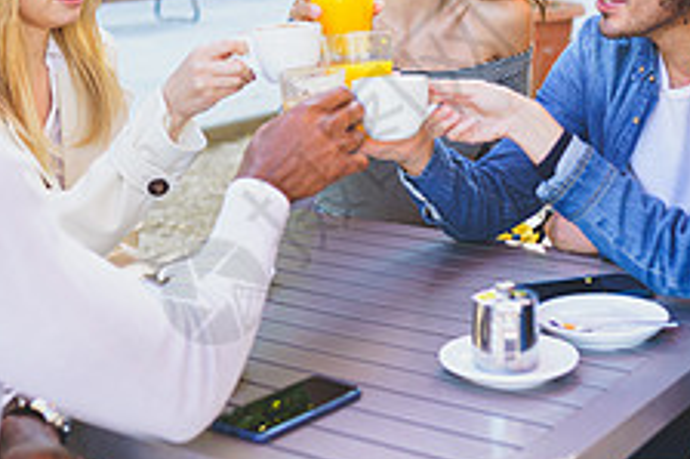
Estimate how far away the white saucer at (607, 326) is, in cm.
214.6
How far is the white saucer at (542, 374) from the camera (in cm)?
192.4
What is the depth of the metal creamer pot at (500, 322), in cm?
190.0
